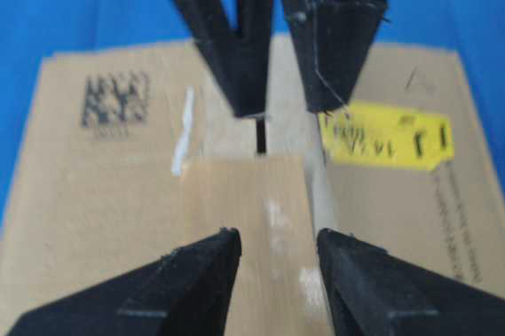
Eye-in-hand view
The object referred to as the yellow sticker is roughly 6.1 cm long.
